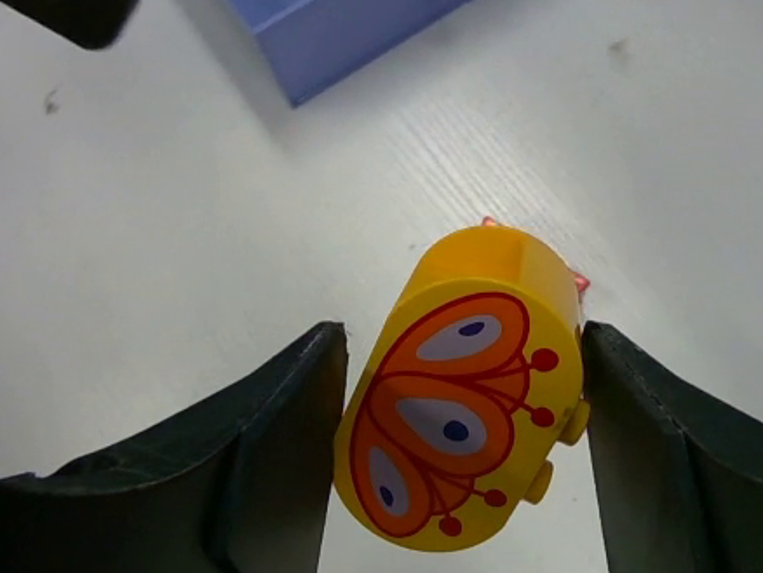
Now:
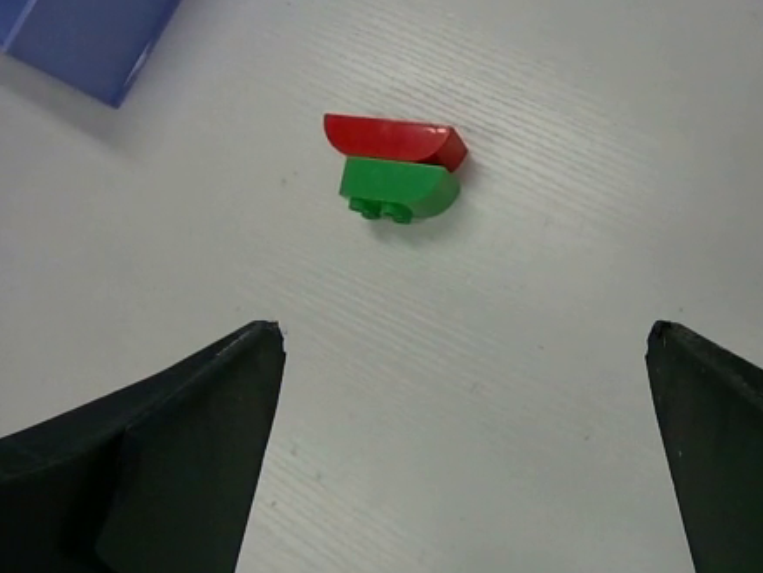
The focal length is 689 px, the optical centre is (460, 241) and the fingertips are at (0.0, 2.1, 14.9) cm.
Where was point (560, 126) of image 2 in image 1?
[654, 304]
